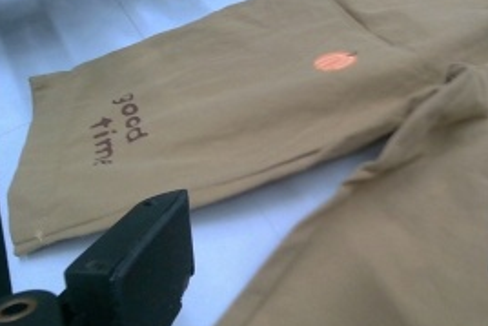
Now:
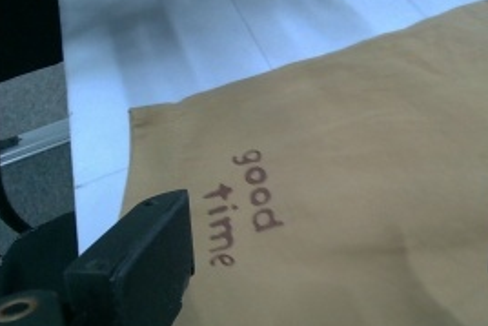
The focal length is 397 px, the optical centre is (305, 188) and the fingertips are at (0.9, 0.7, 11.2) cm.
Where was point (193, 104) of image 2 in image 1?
[82, 70]
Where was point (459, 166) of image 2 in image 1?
[273, 82]
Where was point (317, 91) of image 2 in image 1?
[176, 49]
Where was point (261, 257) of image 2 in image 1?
[132, 157]
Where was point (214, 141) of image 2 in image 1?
[98, 92]
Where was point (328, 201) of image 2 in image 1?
[181, 116]
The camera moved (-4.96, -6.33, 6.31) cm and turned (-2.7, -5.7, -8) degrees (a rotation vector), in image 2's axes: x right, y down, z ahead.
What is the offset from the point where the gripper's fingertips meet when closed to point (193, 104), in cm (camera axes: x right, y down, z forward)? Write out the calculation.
Match in image 1: (82, 70)
Lens distortion: small
Without the rotation = (82, 70) rotated by (2.7, 5.7, 8) degrees = (147, 29)
Parallax in y = 29 - 104 = -75 px
Pixels from centre = 29 - 188 = -159 px
Depth = (focal length * move down - pixels from centre * move ahead) / parallax = (397 * (-6.33) - (-159) * 6.31) / (-75) = (-2513.01 - (-1003.29)) / (-75) = -1509.72 / (-75) = 20.1 cm
Right of the camera = (x - centre x) * depth / focal length = (193 - 305) * 20.1 / 397 = -5.7 cm
Down from the camera = (y - centre y) * depth / focal length = (104 - 188) * 20.1 / 397 = -4.3 cm
From the fingertips = (right, down, depth) - fingertips = (-5.7, -4.3, 20.1) - (0.9, 0.7, 11.2) = (-6.6, -5.0, 8.9) cm
If I closed now, would that point be between the fingertips? no
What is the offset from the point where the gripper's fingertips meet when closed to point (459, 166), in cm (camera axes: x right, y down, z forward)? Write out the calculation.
Match in image 1: (273, 82)
Lens distortion: small
Without the rotation = (273, 82) rotated by (2.7, 5.7, 8) degrees = (329, 61)
Parallax in x = 329 - 459 = -130 px
Pixels from centre = 329 - 305 = 24 px
Depth = (focal length * move right - pixels from centre * move ahead) / parallax = (397 * (-4.96) - 24 * 6.31) / (-130) = (-1969.12 - 151.44) / (-130) = -2120.56 / (-130) = 16.3 cm
Right of the camera = (x - centre x) * depth / focal length = (459 - 305) * 16.3 / 397 = 6.3 cm
Down from the camera = (y - centre y) * depth / focal length = (166 - 188) * 16.3 / 397 = -0.9 cm
From the fingertips = (right, down, depth) - fingertips = (6.3, -0.9, 16.3) - (0.9, 0.7, 11.2) = (5.4, -1.6, 5.1) cm
If I closed now, would that point be between the fingertips? no
